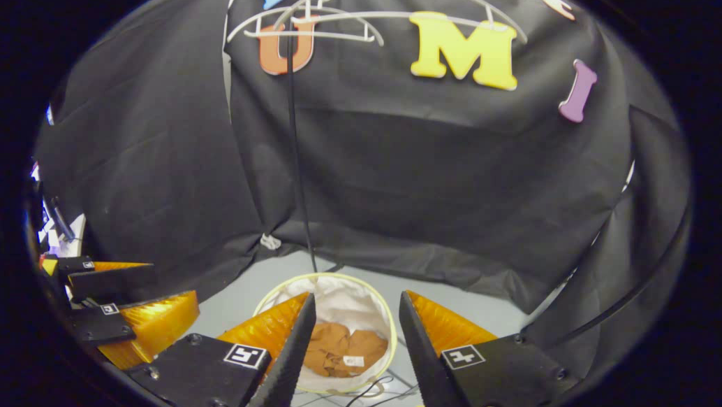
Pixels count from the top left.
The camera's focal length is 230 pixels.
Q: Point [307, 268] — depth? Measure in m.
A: I'd estimate 1.115 meters.
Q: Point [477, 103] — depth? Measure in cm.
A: 58.2 centimeters or so.
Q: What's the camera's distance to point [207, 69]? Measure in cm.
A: Its depth is about 62.7 centimeters.
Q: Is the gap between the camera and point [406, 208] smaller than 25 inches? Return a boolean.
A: false
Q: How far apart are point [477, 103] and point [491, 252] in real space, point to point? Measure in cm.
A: That's roughly 76.8 centimeters.
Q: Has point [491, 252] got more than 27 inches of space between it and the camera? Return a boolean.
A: true
